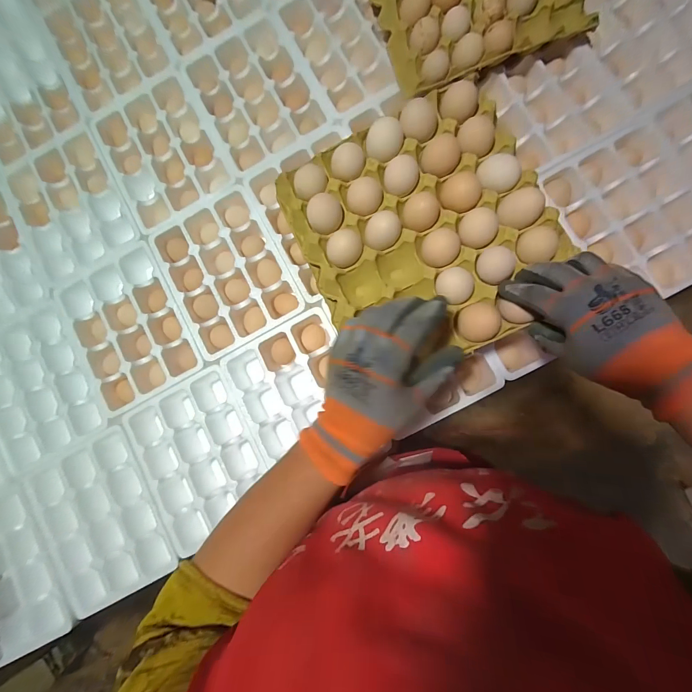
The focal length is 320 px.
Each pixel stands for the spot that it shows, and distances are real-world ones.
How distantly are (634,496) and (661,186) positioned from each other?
1057 mm

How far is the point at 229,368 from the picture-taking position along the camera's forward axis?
50.3 centimetres

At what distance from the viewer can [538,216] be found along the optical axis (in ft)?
1.171

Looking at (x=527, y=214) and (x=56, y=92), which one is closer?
(x=527, y=214)

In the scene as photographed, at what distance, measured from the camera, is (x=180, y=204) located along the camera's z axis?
0.560m

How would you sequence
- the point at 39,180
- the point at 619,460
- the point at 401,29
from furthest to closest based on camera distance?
the point at 619,460
the point at 39,180
the point at 401,29

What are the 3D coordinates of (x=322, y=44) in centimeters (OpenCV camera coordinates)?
(-4.1, -51.0, 54.6)

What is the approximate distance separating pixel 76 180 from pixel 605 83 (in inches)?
34.30

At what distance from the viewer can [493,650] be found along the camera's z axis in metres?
0.158

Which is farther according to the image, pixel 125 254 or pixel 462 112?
pixel 125 254

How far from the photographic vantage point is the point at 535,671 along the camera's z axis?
148 mm

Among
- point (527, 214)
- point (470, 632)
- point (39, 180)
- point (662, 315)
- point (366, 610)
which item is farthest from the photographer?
point (39, 180)

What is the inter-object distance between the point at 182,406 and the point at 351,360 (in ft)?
1.361

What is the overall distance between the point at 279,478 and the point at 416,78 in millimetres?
577

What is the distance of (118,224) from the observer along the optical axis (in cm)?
53.6

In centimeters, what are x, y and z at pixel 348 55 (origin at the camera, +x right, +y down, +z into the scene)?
(0.3, -48.3, 53.6)

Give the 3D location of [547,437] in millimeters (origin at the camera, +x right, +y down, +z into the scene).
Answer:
(798, 362, 1275)

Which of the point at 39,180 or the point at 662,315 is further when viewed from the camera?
the point at 39,180

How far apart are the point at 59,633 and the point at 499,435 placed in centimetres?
136.4

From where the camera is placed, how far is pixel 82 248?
539 mm

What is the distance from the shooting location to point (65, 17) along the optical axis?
0.562m

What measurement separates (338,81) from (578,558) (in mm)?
689

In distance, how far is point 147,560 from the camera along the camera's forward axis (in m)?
0.495
